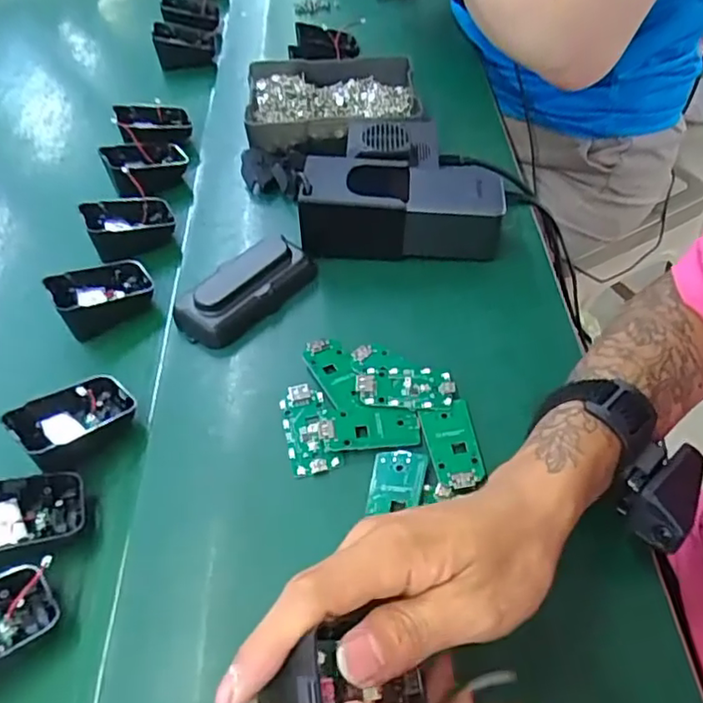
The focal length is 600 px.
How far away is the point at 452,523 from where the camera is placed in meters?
0.24

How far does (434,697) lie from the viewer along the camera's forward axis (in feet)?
0.80

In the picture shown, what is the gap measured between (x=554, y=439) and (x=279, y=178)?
35.4cm

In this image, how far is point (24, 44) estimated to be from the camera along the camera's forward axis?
98.4cm

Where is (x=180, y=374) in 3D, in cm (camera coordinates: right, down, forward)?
(-11.9, 1.7, 43.3)

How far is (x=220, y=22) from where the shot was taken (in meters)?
0.77

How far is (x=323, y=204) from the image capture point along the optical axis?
0.45 metres

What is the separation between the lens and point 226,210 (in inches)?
21.09

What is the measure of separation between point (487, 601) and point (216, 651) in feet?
0.51

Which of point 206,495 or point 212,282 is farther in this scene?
point 212,282

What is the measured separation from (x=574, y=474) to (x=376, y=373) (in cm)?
16.2

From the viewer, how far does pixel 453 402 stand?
0.39 m

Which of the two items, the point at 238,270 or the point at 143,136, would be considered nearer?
the point at 238,270

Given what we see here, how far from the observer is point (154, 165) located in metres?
0.57

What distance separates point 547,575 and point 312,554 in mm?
141

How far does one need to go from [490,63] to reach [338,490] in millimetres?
582

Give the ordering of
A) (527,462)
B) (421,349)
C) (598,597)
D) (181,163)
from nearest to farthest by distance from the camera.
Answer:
1. (527,462)
2. (598,597)
3. (421,349)
4. (181,163)

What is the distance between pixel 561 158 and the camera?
71.6cm

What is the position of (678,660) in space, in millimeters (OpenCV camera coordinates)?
(173, 164, 303)

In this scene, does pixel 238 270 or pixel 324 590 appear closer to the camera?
pixel 324 590

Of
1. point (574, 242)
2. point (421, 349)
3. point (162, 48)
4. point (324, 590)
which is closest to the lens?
point (324, 590)

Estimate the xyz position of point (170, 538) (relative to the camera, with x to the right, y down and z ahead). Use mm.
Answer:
(-103, 108, 353)
